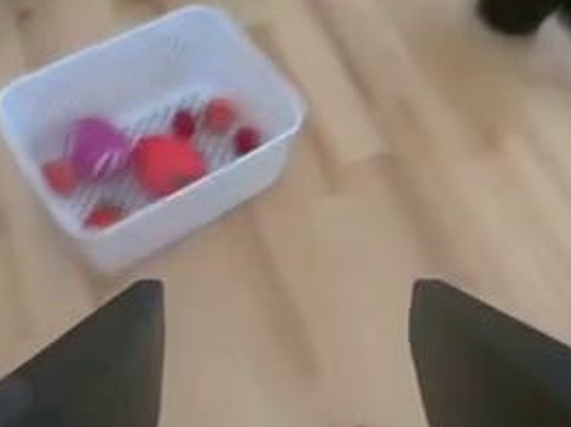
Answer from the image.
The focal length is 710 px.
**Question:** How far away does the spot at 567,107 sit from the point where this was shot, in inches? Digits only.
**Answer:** 25.9

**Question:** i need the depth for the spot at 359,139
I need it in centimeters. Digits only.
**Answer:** 61.5

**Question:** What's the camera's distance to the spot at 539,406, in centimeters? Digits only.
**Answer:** 7.4

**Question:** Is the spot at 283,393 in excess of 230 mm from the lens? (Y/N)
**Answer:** Y

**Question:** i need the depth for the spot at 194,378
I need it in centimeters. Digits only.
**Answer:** 49.9

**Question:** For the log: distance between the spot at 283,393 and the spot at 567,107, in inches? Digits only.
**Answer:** 14.8

